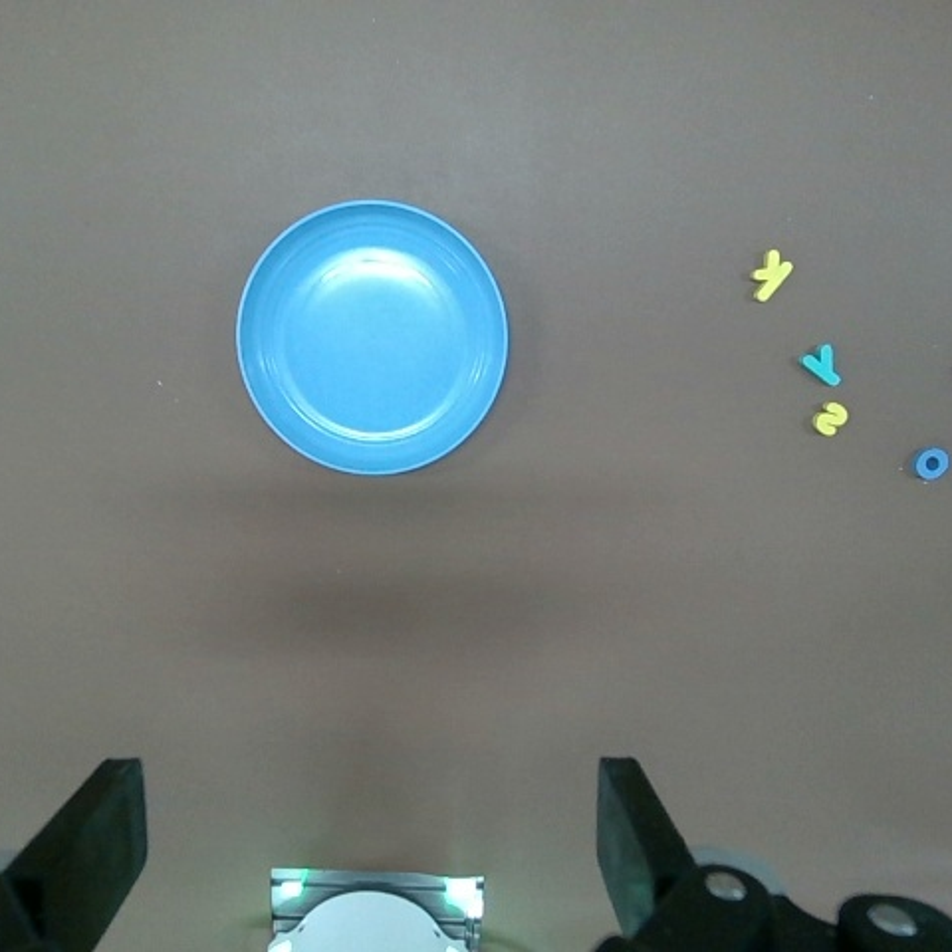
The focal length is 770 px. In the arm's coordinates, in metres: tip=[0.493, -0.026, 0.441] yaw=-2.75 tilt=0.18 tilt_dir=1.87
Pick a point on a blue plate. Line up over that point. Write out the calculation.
Blue plate: pixel (369, 326)
Spot straight below the gripper: (418, 412)
Gap right in the picture ≈ -0.035 m
Gap up in the picture ≈ 0.065 m
Picture right, in the arm's axes = (cos(yaw), sin(yaw)) = (cos(-2.75), sin(-2.75)) = (-0.924, -0.382)
Picture up, in the arm's axes = (-sin(yaw), cos(yaw)) = (0.382, -0.924)
Move = gap right · picture right + gap up · picture up = -0.035 · (-0.924, -0.382) + 0.065 · (0.382, -0.924) = (0.057, -0.047) m
Goal = tip + move = (0.493, -0.026) + (0.057, -0.047) = (0.550, -0.073) m
Distance to move = √(0.057² + (-0.047)²) = 0.074 m
Lined up before the move (within 0.02 m)? 0.074 ≥ 0.02, so no
